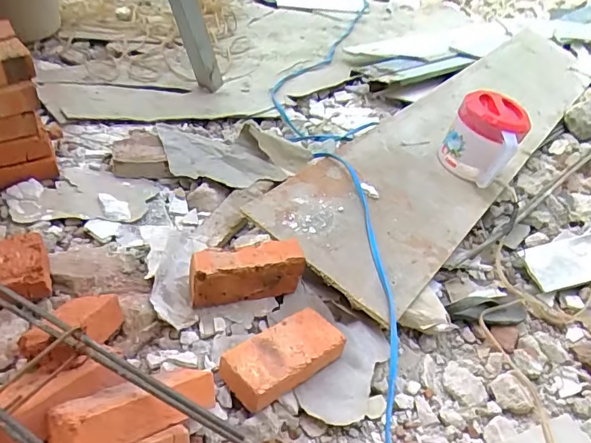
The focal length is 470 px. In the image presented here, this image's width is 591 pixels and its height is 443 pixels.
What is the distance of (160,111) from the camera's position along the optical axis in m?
1.110

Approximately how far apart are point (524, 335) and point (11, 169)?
34.99 inches

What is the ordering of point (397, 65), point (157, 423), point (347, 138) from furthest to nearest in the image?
point (397, 65)
point (347, 138)
point (157, 423)

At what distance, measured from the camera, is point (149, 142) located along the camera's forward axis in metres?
0.945

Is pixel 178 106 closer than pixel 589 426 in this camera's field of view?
No

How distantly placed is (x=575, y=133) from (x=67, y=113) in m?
1.251

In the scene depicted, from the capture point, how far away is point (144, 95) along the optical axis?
3.887 ft

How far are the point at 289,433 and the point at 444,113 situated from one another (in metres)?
0.833

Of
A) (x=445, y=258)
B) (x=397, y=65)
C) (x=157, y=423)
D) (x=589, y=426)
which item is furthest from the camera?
(x=397, y=65)

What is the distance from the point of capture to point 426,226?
32.86 inches

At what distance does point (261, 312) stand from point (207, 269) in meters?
0.116

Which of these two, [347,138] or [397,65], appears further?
[397,65]

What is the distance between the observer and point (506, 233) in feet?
2.907

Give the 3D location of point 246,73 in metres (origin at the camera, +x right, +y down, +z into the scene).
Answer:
(-0.128, -0.386, 1.236)

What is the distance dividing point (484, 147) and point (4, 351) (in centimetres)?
84.0

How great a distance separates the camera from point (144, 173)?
2.990 ft

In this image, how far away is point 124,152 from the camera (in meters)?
0.904

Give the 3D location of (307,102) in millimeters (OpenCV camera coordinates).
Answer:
(29, -301, 1200)

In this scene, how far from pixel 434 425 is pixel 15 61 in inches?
31.61

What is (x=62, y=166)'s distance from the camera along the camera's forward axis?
0.902m

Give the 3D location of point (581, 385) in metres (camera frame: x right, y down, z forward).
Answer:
(0.427, 0.244, 0.707)

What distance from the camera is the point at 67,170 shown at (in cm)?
88.6

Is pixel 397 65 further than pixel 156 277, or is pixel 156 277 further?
pixel 397 65
